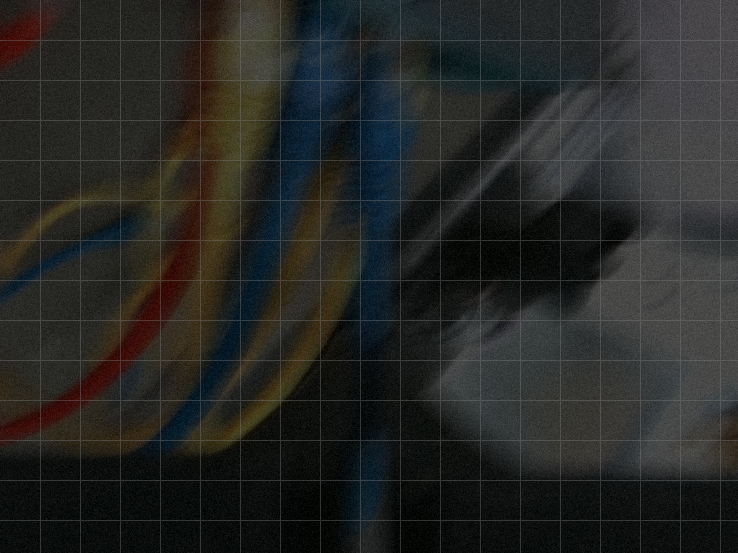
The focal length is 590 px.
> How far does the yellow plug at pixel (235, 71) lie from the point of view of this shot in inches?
4.2
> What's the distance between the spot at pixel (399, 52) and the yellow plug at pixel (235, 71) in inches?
1.4
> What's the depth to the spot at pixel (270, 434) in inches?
3.3
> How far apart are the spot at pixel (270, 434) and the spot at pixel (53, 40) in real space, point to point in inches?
13.3
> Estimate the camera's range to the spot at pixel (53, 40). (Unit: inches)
13.1
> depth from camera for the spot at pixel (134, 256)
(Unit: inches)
15.1
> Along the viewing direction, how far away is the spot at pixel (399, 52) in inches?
4.9
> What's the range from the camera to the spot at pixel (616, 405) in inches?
30.4
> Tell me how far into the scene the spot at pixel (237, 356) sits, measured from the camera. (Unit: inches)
5.4
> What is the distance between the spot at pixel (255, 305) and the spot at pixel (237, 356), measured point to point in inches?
0.5
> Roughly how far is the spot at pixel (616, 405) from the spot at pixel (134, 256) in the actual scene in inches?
25.2
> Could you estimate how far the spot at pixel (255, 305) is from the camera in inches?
5.2
